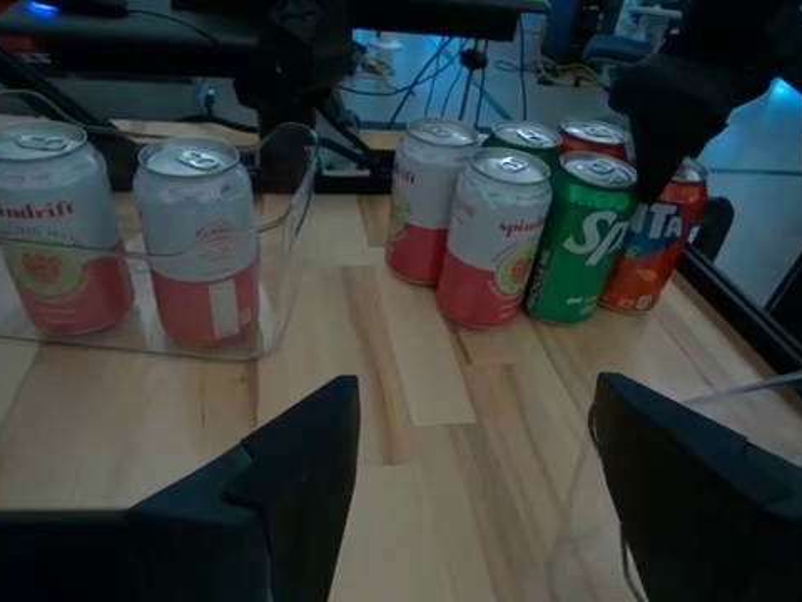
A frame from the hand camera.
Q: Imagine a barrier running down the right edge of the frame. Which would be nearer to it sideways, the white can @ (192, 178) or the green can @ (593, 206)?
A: The green can.
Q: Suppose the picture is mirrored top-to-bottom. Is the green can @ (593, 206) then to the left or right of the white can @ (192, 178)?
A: Right.
